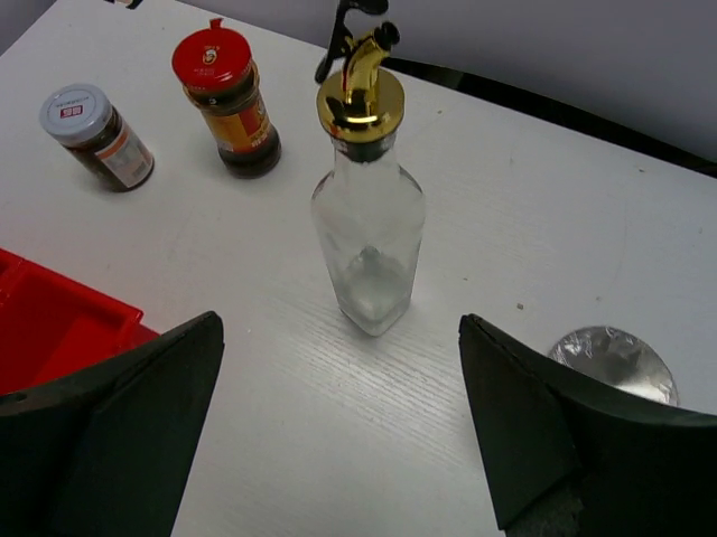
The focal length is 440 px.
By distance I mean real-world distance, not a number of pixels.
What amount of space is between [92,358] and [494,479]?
1.339 feet

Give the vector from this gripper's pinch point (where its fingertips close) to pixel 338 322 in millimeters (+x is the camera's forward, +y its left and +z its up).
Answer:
(260, 12, -28)

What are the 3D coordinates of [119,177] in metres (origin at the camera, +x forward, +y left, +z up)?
(0.451, 0.249, 0.102)

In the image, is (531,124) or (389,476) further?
(531,124)

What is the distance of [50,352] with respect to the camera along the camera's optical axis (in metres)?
0.406

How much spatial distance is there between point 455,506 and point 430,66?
491mm

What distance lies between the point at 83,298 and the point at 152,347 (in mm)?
293

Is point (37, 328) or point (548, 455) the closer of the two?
point (548, 455)

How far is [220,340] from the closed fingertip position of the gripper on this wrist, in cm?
4.1

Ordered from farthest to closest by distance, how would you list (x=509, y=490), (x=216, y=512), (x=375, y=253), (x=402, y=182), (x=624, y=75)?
(x=624, y=75) → (x=216, y=512) → (x=375, y=253) → (x=402, y=182) → (x=509, y=490)

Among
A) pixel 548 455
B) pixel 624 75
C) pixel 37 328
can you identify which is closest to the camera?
pixel 548 455

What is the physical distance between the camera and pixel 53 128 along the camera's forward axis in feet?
1.287

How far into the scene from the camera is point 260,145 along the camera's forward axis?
44.0 centimetres

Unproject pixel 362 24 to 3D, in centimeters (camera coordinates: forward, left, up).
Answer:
(52.4, -0.4, 30.3)

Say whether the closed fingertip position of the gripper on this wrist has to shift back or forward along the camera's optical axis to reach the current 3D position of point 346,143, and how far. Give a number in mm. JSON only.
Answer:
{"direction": "forward", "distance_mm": 24}

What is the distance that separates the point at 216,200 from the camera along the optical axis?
0.465 metres

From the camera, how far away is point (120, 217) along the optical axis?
46.4 centimetres

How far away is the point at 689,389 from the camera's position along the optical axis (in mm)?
371

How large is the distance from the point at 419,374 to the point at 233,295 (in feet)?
0.626

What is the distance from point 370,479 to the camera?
0.359 m

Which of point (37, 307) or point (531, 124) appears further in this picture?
point (531, 124)

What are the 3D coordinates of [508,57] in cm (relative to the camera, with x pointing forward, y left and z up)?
(49.0, -16.8, 24.5)

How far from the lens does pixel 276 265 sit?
43.4 cm

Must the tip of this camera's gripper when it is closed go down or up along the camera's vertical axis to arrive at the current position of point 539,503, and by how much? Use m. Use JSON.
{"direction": "down", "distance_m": 0.028}

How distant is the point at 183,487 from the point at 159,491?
1.5cm

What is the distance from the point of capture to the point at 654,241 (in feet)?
1.389

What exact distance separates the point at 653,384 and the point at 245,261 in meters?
0.347
